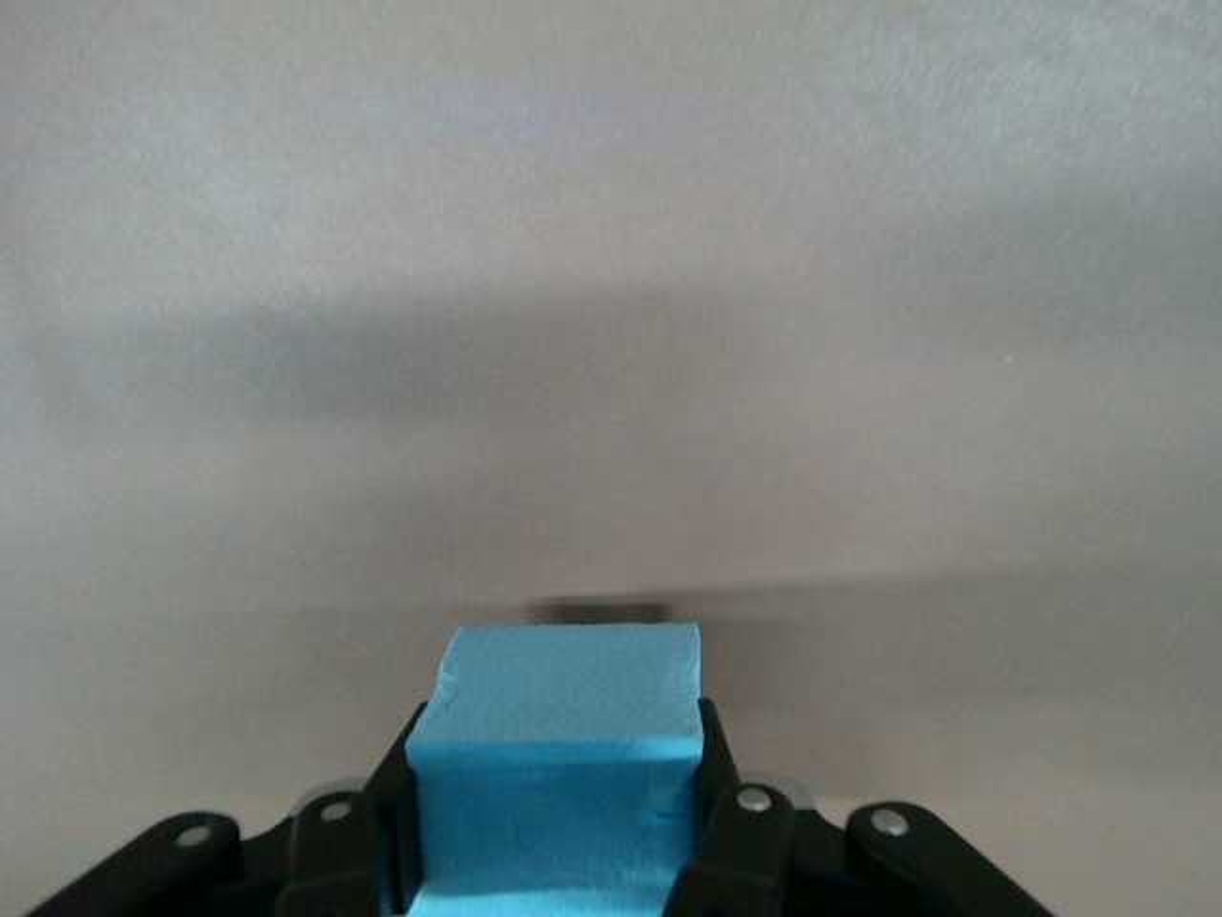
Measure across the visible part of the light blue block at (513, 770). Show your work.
True size ~ 4.5 cm
Opposite edges: (415, 770), (694, 770)
Size in the image = 694 - 415 = 279 px
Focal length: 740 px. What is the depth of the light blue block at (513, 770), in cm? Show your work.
Distance = focal length * true size / size in the image = 740 * 4.5 / 279 = 11.9 cm
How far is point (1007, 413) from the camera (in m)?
0.16
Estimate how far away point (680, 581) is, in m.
0.19
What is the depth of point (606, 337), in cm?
17.1
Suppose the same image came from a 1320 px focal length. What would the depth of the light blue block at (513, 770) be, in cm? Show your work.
Distance = focal length * true size / size in the image = 1320 * 4.5 / 279 = 21.3 cm
